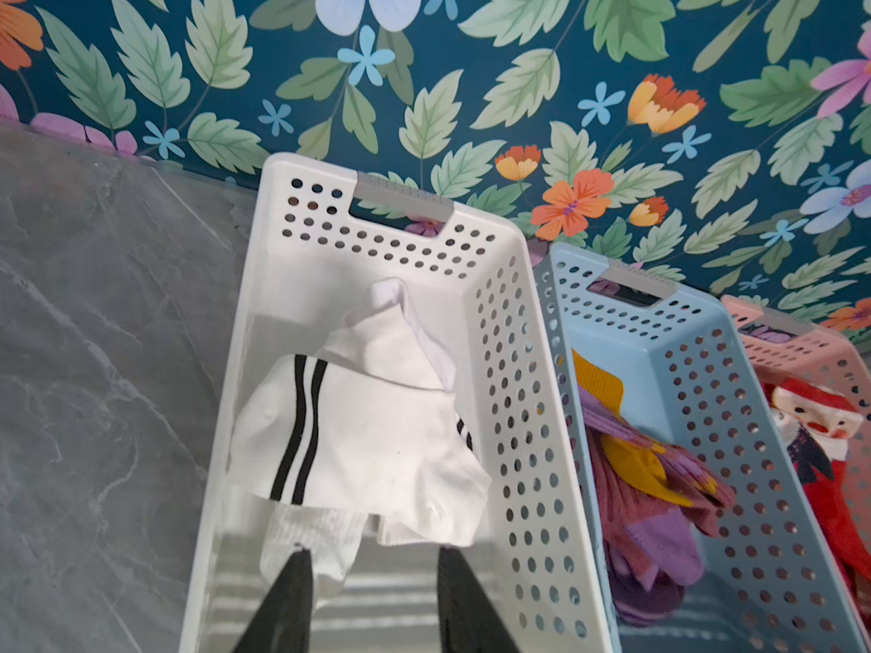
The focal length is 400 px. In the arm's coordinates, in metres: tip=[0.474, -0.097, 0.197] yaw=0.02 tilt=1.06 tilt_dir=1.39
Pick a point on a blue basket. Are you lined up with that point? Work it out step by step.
Blue basket: at (760, 631)
Spot straight below the gripper: (279, 592)
Offset right in the image ≈ 0.367 m
Offset up in the image ≈ -0.022 m
Image right, in the arm's axes = (cos(yaw), sin(yaw)) = (cos(0.02), sin(0.02)) = (1.000, 0.020)
Image up, in the arm's axes = (-sin(yaw), cos(yaw)) = (-0.020, 1.000)
Move = offset right · image right + offset up · image up = 0.367 · (1.000, 0.020) + (-0.022) · (-0.020, 1.000) = (0.367, -0.015) m
Target = tip + move = (0.474, -0.097) + (0.367, -0.015) = (0.841, -0.112) m
Length of the move = √(0.367² + (-0.015)²) = 0.367 m
Lined up (within 0.02 m)? 0.367 ≥ 0.02, so no
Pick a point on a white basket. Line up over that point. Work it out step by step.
White basket: at (320, 253)
Spot straight below the gripper: (279, 592)
Offset right in the image ≈ -0.001 m
Offset up in the image ≈ 0.231 m
Image right, in the arm's axes = (cos(yaw), sin(yaw)) = (cos(0.02), sin(0.02)) = (1.000, 0.020)
Image up, in the arm's axes = (-sin(yaw), cos(yaw)) = (-0.020, 1.000)
Move = offset right · image right + offset up · image up = -0.001 · (1.000, 0.020) + 0.231 · (-0.020, 1.000) = (-0.006, 0.231) m
Target = tip + move = (0.474, -0.097) + (-0.006, 0.231) = (0.468, 0.134) m
Length of the move = √((-0.006)² + 0.231²) = 0.231 m
Already lined up (within 0.02 m)? 0.231 ≥ 0.02, so no
